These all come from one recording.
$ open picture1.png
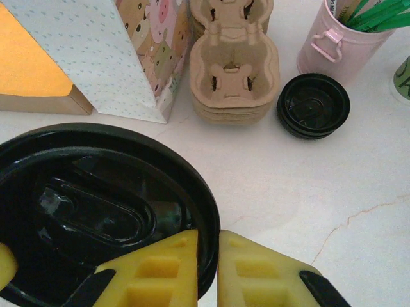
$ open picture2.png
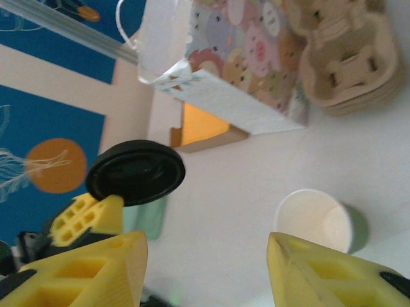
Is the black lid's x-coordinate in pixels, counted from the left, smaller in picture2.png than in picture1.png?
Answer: yes
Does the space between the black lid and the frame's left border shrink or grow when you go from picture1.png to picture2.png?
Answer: shrink
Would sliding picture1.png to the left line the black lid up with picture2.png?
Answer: yes
